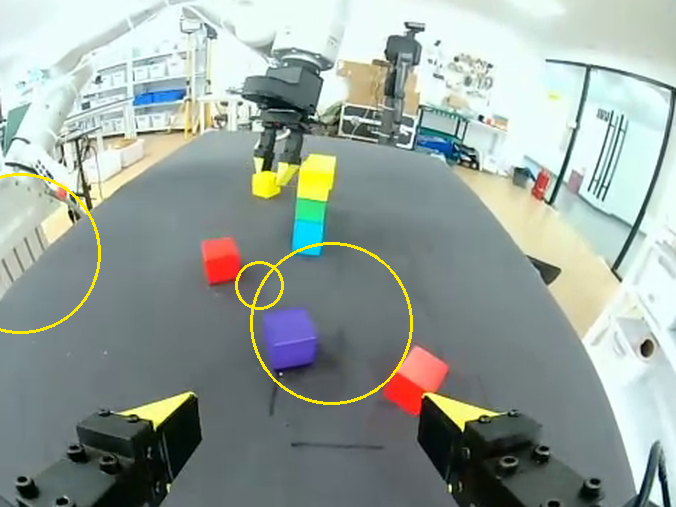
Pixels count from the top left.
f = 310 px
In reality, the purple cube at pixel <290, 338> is 0.033 m wide.
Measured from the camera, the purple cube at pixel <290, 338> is 0.196 m away.
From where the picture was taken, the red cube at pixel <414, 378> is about 0.179 m away.
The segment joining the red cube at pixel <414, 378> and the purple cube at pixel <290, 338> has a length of 0.083 m.
